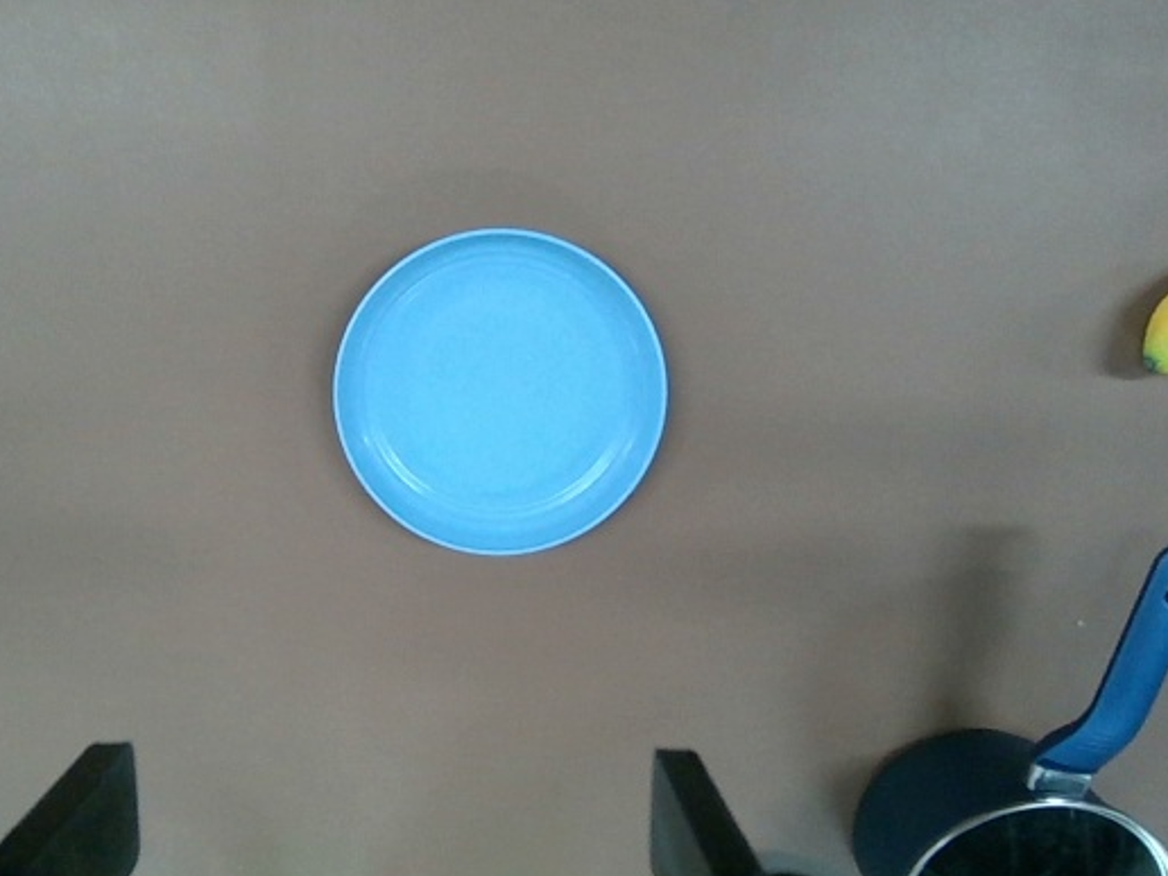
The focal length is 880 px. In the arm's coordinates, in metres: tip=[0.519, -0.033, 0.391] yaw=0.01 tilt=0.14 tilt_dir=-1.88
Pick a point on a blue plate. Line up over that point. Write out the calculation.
Blue plate: at (496, 370)
Going straight down, the gripper lands at: (464, 394)
Error right in the image ≈ 0.019 m
Error up in the image ≈ 0.015 m
Image right, in the arm's axes = (cos(yaw), sin(yaw)) = (cos(0.01), sin(0.01)) = (1.000, 0.010)
Image up, in the arm's axes = (-sin(yaw), cos(yaw)) = (-0.010, 1.000)
Move = error right × image right + error up × image up = 0.019 × (1.000, 0.010) + 0.015 × (-0.010, 1.000) = (0.019, 0.015) m
Target = tip + move = (0.519, -0.033) + (0.019, 0.015) = (0.538, -0.018) m
Distance to move = √(0.019² + 0.015²) = 0.024 m
Lined up before moving (within 0.02 m)? 0.024 ≥ 0.02, so no
